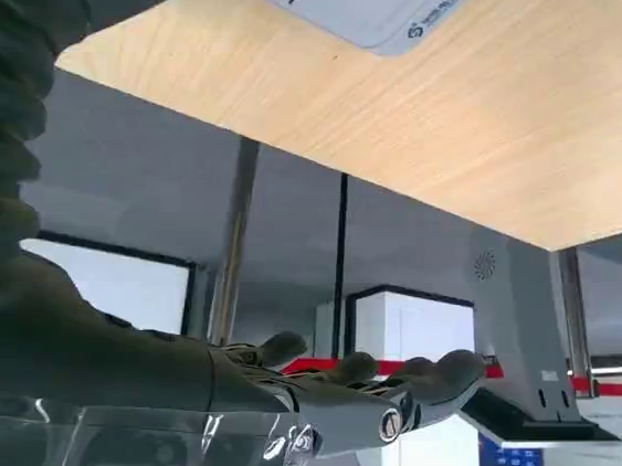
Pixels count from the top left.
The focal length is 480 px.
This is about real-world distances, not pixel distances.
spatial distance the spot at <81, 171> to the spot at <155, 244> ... 1.0 m.
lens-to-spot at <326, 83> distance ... 0.3 m.
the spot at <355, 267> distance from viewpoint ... 3.4 m.
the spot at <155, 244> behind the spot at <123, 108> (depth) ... 1.4 m.
